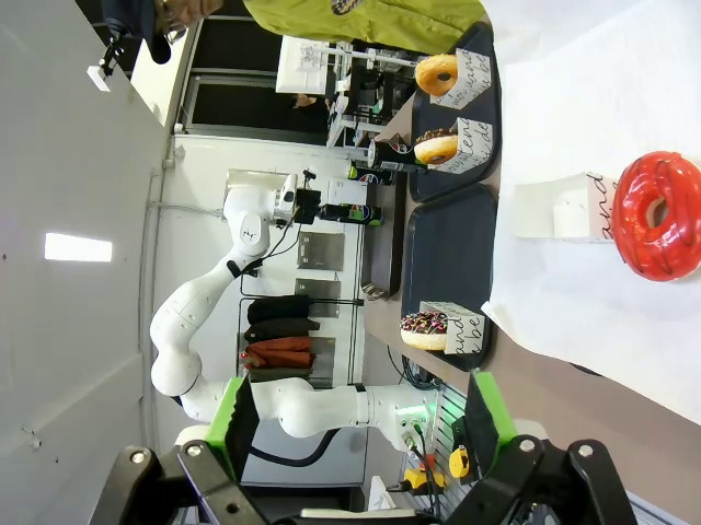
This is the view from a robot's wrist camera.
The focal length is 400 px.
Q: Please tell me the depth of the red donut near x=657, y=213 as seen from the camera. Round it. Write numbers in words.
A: Twenty-two centimetres
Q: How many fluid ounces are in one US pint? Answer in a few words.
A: 16 US fluid ounces
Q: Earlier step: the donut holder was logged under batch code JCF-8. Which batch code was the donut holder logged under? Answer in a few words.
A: JCF-8
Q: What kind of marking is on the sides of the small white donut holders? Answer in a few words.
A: Black handwriting-style lettering
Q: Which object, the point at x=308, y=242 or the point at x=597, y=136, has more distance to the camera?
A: The point at x=308, y=242
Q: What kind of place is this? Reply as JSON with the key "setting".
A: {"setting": "robotics lab or workshop"}
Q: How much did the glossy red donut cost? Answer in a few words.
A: Can't tell from the photo.
